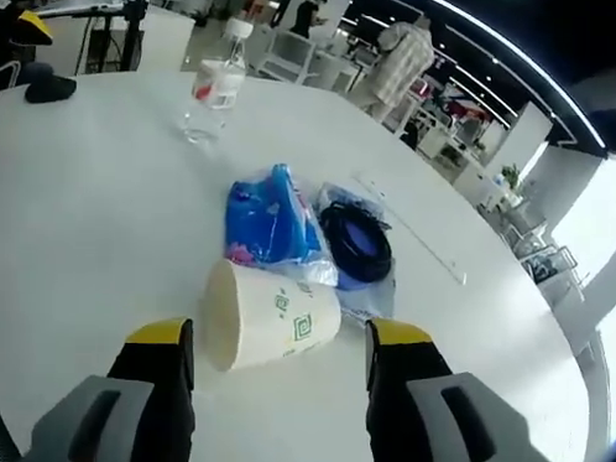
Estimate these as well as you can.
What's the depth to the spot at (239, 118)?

16.9 in

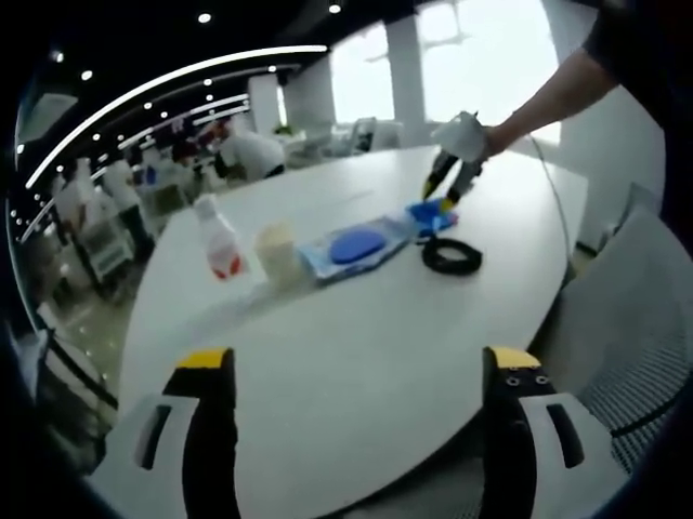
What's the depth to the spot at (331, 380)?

8.7 in

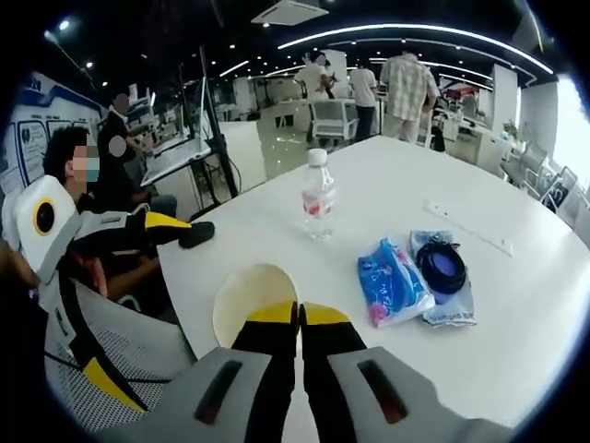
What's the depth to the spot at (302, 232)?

16.3 in

